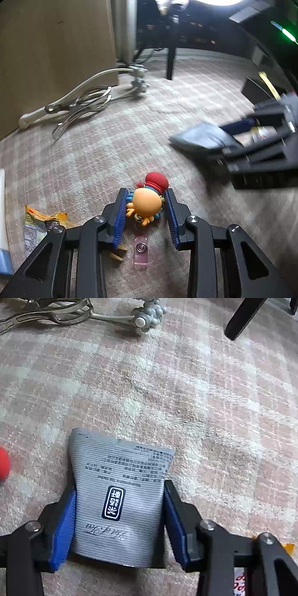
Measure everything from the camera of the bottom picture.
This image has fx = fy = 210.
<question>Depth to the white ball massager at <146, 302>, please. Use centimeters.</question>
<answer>About 14.6 centimeters</answer>
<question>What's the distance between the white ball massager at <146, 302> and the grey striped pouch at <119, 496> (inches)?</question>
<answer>About 5.7 inches</answer>
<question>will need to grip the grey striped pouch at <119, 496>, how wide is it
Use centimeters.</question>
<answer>About 4.4 centimeters</answer>
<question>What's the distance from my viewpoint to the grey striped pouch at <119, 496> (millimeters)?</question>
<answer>About 104 millimeters</answer>
